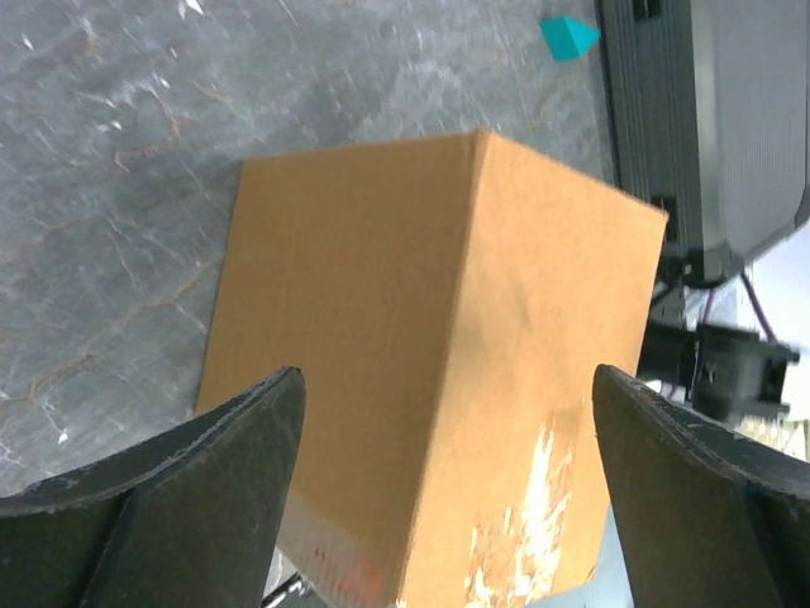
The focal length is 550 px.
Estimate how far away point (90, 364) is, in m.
0.27
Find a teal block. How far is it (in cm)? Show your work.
Location: (568, 34)
Edges: (547, 43), (594, 28)
Apparent span = √((594 − 547)² + (43 − 28)²) = 49 px
Real span ≈ 3.8 cm
Depth = focal length × real span ÷ apparent span = 550 × 3.8 ÷ 49 = 42.7 cm
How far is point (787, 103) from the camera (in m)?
0.52
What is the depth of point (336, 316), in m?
0.20
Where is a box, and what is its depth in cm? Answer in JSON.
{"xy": [442, 265], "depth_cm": 16.3}
